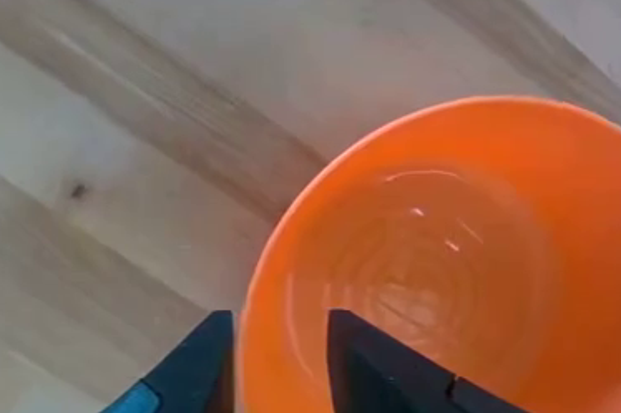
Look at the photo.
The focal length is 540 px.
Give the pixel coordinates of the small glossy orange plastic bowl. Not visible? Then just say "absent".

493,299

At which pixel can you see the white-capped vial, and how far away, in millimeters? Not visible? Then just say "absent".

absent

